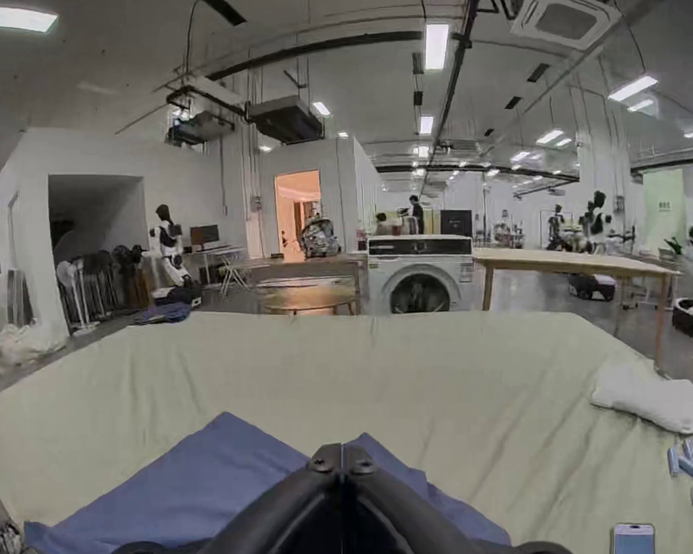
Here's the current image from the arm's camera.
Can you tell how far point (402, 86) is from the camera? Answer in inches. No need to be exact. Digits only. 279
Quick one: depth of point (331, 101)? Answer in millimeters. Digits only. 7666
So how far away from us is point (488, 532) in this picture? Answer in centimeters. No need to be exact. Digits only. 22
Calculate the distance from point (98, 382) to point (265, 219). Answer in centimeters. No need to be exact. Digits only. 662
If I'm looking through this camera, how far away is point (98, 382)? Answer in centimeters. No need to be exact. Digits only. 60
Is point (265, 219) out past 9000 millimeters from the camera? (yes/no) no
